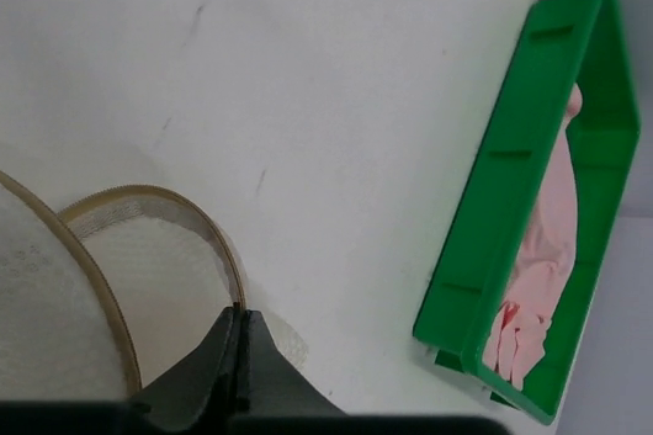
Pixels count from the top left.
Q: How far is it from the fingertips to the green tray at <569, 44>?
A: Right now, the green tray at <569, 44> is 417 mm from the gripper tips.
